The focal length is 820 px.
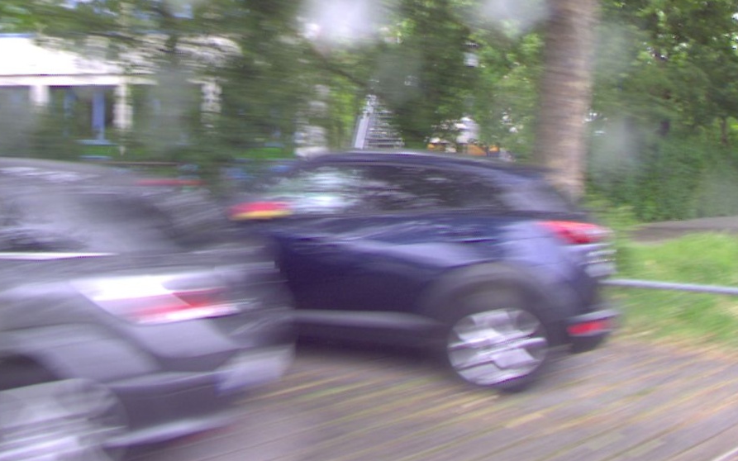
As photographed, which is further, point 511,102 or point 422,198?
point 511,102

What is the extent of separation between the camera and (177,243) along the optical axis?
354cm

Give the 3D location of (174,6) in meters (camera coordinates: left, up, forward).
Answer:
(2.99, 3.35, 12.25)

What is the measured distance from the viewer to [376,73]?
47.2ft

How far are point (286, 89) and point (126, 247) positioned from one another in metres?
8.31

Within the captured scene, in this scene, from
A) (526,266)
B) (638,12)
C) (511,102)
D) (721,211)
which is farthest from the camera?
(721,211)

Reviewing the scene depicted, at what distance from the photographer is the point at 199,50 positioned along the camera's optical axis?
37.5 feet

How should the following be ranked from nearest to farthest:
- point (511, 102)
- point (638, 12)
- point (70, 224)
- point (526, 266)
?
1. point (70, 224)
2. point (526, 266)
3. point (511, 102)
4. point (638, 12)

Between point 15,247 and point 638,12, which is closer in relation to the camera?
point 15,247

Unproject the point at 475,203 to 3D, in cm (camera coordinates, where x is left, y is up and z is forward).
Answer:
(-69, 18, 564)

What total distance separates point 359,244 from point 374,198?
1.15ft

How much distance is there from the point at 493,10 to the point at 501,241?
969 cm

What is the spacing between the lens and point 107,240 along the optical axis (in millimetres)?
3437

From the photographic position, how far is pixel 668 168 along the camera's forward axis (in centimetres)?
2159

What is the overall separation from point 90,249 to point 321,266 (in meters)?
2.47

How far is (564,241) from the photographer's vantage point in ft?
18.2

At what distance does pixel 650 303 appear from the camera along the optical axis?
29.2 ft

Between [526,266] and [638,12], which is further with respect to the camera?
[638,12]

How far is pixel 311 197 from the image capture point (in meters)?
5.99

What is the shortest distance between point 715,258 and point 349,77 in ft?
21.8

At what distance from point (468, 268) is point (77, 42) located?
7482 mm

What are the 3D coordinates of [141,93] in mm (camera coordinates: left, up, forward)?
(3144, 1818, 10978)

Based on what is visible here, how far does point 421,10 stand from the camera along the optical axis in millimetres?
14678
